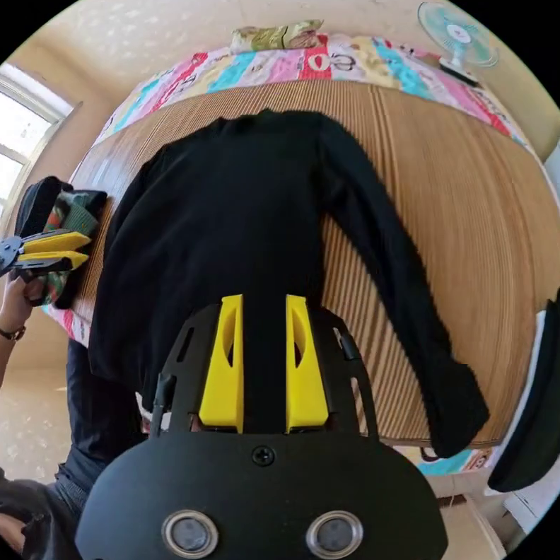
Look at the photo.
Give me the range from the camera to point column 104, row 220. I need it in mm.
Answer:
495
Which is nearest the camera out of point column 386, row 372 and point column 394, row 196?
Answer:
point column 386, row 372
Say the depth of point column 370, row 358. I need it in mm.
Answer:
282
